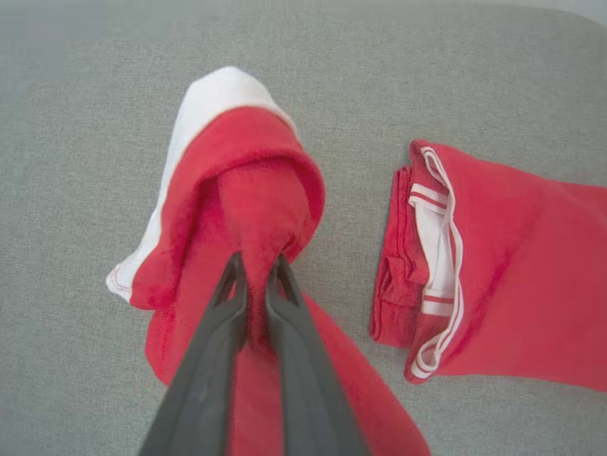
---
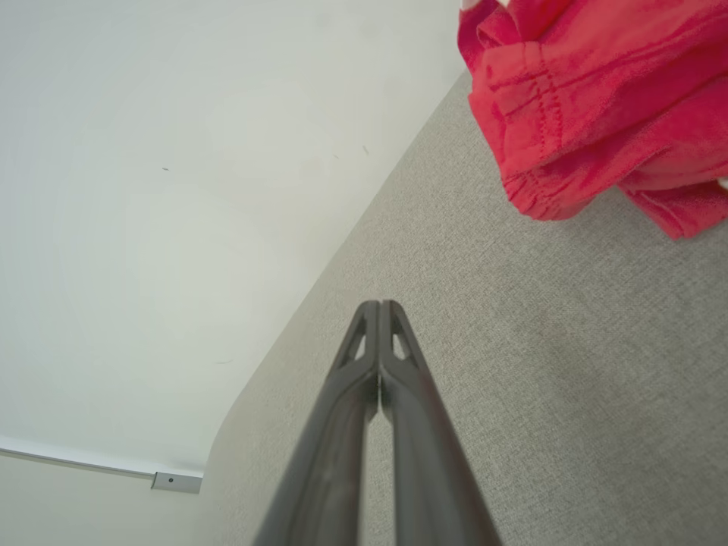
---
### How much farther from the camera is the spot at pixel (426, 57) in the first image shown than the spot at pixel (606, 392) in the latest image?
0.168 m

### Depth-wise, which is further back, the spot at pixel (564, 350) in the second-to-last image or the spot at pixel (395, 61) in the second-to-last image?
The spot at pixel (395, 61) in the second-to-last image

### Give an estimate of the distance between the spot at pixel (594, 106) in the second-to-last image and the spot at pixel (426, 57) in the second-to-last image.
About 0.164 m

